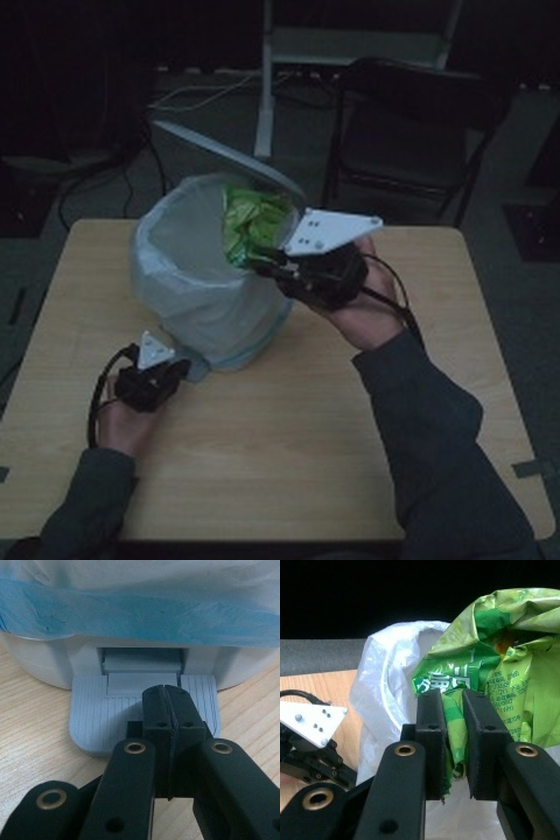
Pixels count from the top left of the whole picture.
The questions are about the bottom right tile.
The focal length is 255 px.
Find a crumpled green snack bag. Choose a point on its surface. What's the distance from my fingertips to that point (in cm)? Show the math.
Where the fingertips would meet: at (445, 714), depth ≈ 11.2 cm
Crumpled green snack bag: at (553, 671), depth ≈ 11.5 cm
Ahead = object depth - fingertip depth = 11.5 - 11.2 = 0.3 cm
Right of the fingertips ≈ 5.0 cm
Down from the fingertips ≈ -1.9 cm
Straight-line distance = √(ahead² + right² + down²) = √(0.3² + 5.0² + (-1.9)²) = 5.4 cm
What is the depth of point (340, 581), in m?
1.13
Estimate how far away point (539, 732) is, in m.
0.12
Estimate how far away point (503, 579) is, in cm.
131.1
